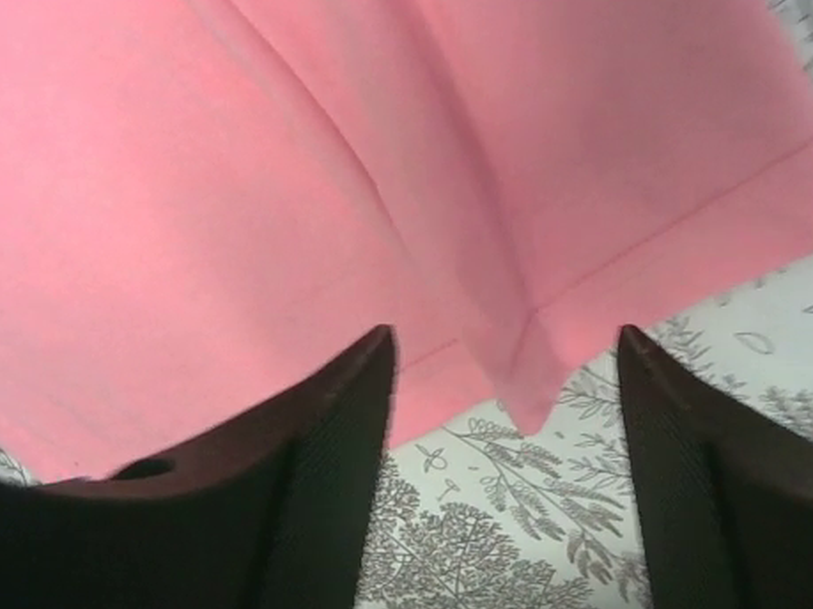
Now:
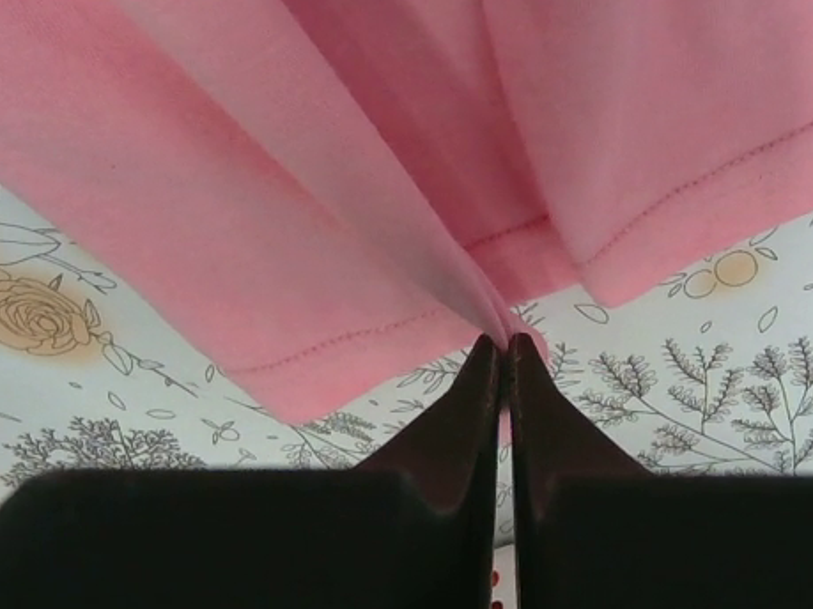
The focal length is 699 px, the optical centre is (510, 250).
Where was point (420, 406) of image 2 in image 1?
[601, 441]
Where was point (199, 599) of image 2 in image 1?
on the gripper
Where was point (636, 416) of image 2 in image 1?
out of view
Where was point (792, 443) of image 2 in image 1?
out of view
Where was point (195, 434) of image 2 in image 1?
[411, 461]
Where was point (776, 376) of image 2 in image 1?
out of view
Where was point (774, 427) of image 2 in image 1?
out of view
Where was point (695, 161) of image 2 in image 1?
out of view
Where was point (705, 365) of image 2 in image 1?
out of view
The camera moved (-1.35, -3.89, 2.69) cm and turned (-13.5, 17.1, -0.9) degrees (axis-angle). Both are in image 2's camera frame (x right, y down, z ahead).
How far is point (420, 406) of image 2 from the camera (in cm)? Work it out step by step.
In image 1: (601, 441)
Lens distortion: small
With the camera's turn undone = (601, 441) rotated by (13.5, -17.1, 0.9) degrees = (389, 271)
Parallax in y = 271 − 406 = -135 px
Pixels from centre = 271 − 250 = 21 px
Depth = (focal length × move down − pixels from centre × move ahead) / parallax = (699 × (-3.89) − 21 × 2.69) / (-135) = (-2719.11 − 56.49) / (-135) = -2775.6 / (-135) = 20.6 cm
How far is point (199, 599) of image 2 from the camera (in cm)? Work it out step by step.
In image 1: it moves with the camera, so can't triangulate
Depth ≈ 3.0 cm
